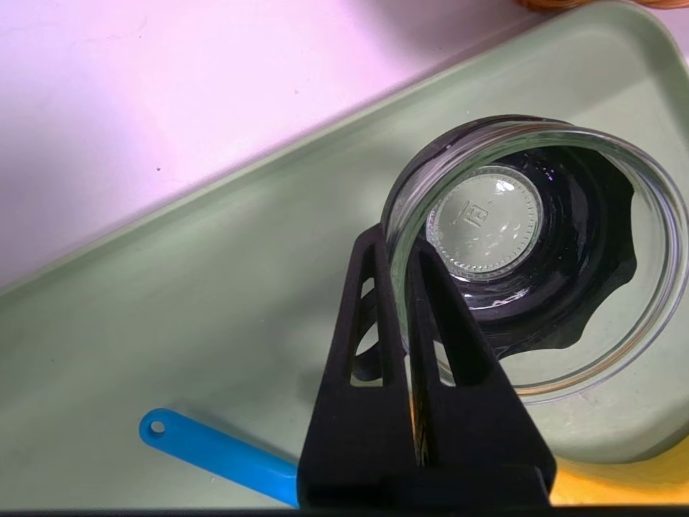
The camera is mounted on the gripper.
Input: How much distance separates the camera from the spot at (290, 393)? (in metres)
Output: about 0.19 m
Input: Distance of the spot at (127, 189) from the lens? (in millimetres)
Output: about 191 mm
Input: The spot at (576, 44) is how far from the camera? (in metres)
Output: about 0.21 m
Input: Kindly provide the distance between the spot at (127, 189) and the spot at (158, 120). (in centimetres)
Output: about 3 cm
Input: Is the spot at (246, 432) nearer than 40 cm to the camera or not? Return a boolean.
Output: true
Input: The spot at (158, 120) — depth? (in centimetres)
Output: about 19 cm
